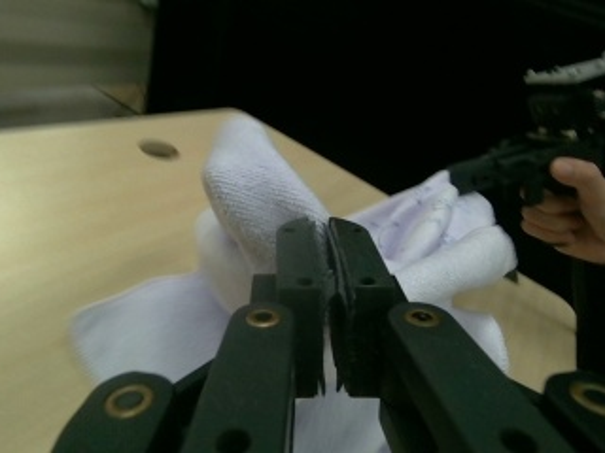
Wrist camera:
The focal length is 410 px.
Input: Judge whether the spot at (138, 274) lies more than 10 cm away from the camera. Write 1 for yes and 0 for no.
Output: 1
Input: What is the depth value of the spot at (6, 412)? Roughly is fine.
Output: approx. 22 cm
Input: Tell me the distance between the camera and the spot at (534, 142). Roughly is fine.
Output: approx. 38 cm
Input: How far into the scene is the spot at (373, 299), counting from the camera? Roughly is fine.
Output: approx. 8 cm
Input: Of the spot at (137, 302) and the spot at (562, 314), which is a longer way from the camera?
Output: the spot at (562, 314)
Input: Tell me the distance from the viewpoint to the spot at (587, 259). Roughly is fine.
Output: approx. 39 cm
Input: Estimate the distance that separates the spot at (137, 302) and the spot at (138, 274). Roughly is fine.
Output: approx. 4 cm
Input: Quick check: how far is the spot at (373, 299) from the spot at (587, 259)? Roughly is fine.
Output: approx. 40 cm
